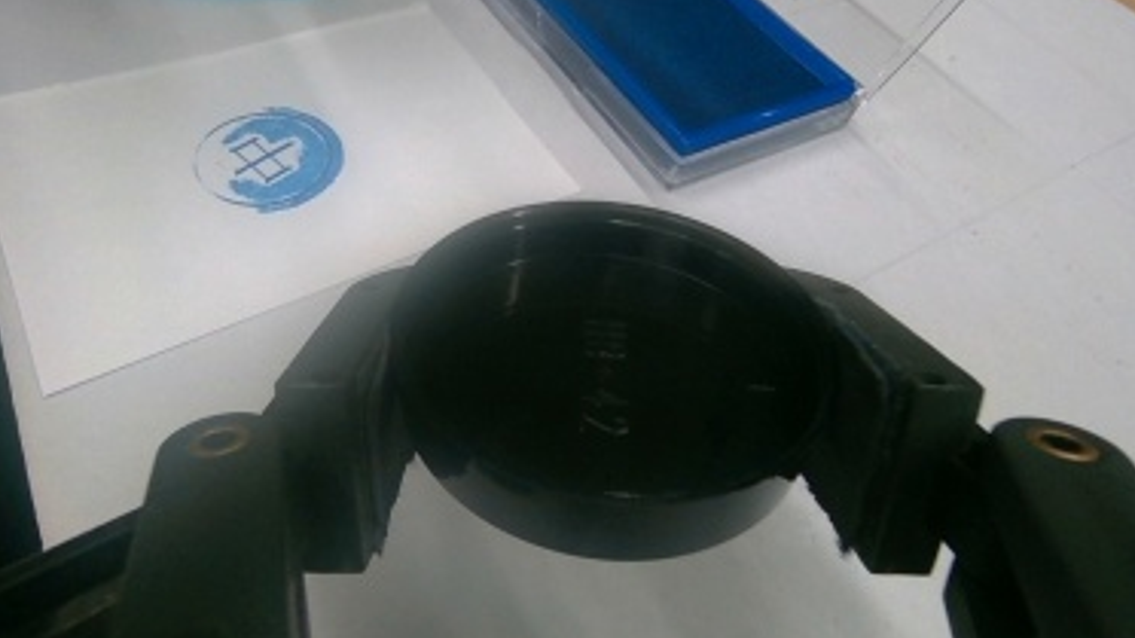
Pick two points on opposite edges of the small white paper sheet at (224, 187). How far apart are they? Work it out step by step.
True size ≈ 14.9 cm
Endpoints: (5, 248), (511, 108)
Size in the image = sqrt((511 - 5)^2 + (248 - 108)^2) = 525 px
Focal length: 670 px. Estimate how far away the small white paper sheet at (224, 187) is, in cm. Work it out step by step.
Depth = focal length * true size / size in the image = 670 * 14.9 / 525 = 19.0 cm
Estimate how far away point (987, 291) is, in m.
0.21
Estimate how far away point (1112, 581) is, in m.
0.05
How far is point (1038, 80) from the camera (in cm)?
28.9
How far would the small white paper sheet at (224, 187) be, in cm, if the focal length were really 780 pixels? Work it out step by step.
Depth = focal length * true size / size in the image = 780 * 14.9 / 525 = 22.1 cm
